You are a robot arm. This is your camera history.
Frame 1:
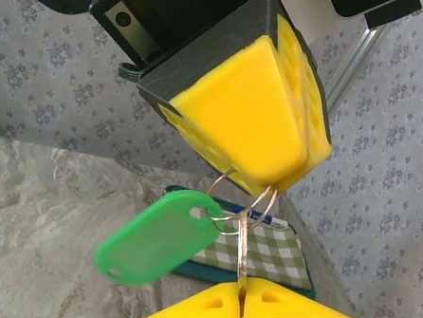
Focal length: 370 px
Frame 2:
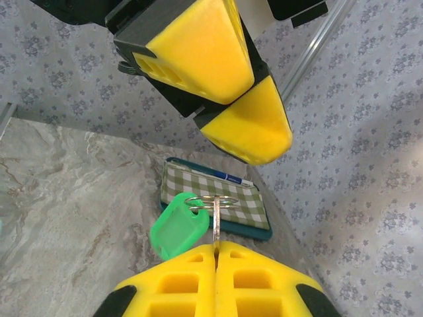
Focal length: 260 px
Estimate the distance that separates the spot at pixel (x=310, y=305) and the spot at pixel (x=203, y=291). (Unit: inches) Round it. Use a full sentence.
The actual distance between the spot at pixel (x=310, y=305) and the spot at pixel (x=203, y=291) is close to 1 inch.
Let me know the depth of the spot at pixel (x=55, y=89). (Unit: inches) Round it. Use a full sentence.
The z-distance from the camera to the spot at pixel (x=55, y=89) is 26 inches.
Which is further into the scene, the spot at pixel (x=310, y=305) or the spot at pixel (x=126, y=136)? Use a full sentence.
Looking at the spot at pixel (x=310, y=305) and the spot at pixel (x=126, y=136), the one further back is the spot at pixel (x=126, y=136).
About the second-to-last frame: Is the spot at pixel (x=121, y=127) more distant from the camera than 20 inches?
yes
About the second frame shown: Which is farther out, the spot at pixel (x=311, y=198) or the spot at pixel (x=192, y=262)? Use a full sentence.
Out of the spot at pixel (x=311, y=198) and the spot at pixel (x=192, y=262), the one further from the camera is the spot at pixel (x=311, y=198).
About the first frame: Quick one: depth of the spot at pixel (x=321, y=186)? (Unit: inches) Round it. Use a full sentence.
The distance between the camera and the spot at pixel (x=321, y=186) comes out to 35 inches.
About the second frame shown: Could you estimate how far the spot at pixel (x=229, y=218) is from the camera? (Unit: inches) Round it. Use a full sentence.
The range from the camera to the spot at pixel (x=229, y=218) is 26 inches.
